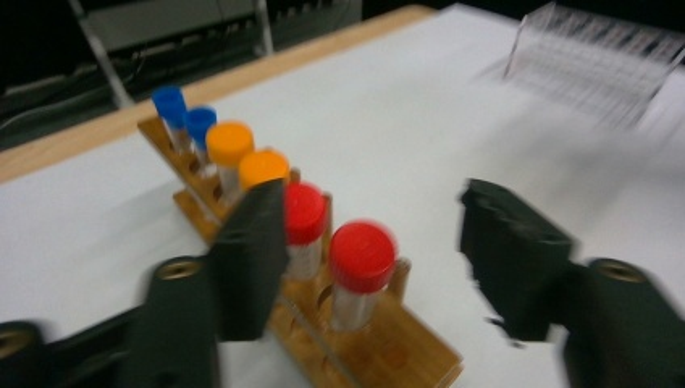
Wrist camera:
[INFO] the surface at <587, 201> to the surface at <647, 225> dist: 44 mm
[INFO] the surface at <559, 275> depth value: 69 mm
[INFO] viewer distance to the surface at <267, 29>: 1763 mm
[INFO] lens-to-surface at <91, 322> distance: 228 mm
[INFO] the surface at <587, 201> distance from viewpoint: 300 mm
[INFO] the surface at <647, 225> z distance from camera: 280 mm
